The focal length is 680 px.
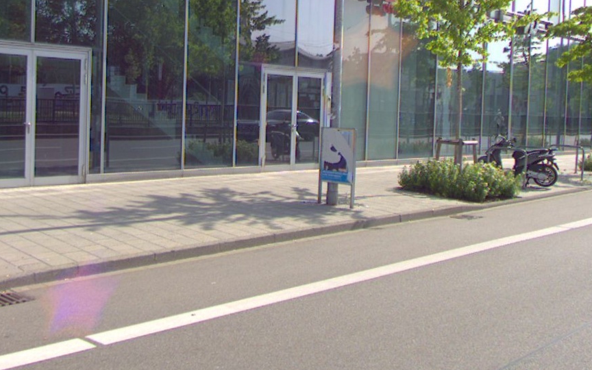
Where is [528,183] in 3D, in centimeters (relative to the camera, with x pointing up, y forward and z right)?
(7, 1651, 510)

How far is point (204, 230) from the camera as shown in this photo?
867cm

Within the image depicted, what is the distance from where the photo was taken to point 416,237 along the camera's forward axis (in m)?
9.45

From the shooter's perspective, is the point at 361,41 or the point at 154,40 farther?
the point at 154,40

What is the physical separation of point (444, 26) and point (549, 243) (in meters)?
6.19

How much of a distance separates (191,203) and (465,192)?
6.18 meters

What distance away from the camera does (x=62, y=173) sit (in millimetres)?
13560

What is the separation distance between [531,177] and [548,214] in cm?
579

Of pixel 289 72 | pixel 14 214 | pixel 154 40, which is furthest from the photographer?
pixel 154 40

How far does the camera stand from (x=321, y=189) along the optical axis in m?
13.1

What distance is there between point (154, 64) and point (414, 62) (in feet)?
55.7

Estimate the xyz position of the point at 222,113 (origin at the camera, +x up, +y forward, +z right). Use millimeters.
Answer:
(1975, 19440, -2131)

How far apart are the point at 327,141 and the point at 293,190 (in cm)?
152

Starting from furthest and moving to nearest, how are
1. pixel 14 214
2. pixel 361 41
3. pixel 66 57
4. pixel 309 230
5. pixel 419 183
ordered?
pixel 361 41, pixel 419 183, pixel 66 57, pixel 309 230, pixel 14 214

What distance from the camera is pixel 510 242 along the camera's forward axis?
9328 millimetres

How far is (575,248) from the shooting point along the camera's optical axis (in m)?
9.02

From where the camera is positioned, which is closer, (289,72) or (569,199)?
(569,199)

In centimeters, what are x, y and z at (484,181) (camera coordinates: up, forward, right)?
(10, 1399, 354)

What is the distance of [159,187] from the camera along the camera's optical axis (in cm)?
1199

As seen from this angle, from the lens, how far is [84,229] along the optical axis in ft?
26.6

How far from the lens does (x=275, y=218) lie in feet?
32.1

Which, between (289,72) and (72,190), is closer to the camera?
(72,190)

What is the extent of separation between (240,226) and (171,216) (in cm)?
101
